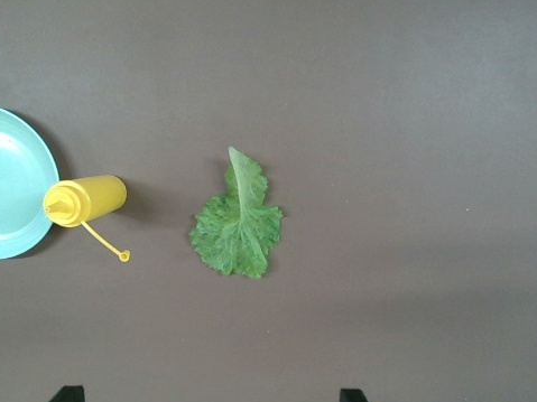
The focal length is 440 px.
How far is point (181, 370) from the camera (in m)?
0.626
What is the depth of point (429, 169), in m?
0.563
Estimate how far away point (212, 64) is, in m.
0.540
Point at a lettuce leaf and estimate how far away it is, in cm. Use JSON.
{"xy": [233, 236], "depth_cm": 57.0}
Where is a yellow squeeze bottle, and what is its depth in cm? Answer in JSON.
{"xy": [74, 203], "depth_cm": 42.8}
